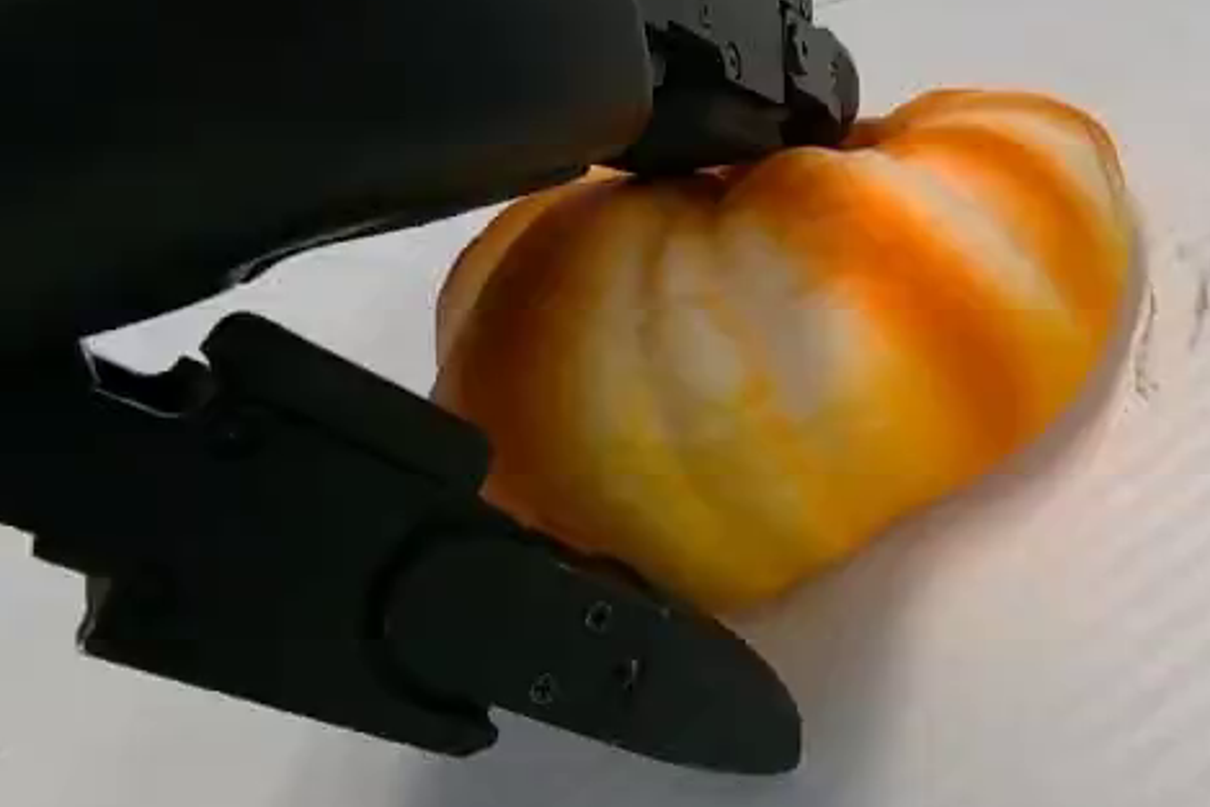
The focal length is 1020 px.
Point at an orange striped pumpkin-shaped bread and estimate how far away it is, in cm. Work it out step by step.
Position in the image: (731, 367)
Opposite edges: (751, 168), (843, 552)
Size in pixels = sqrt((843 - 751)^2 + (552 - 168)^2) = 395 px
Physical size: about 4.9 cm
Distance from the camera = focal length * physical size / size in pixels = 1020 * 4.9 / 395 = 12.7 cm
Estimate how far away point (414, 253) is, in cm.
26.1
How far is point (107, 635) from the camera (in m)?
0.08
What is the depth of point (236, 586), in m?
0.08
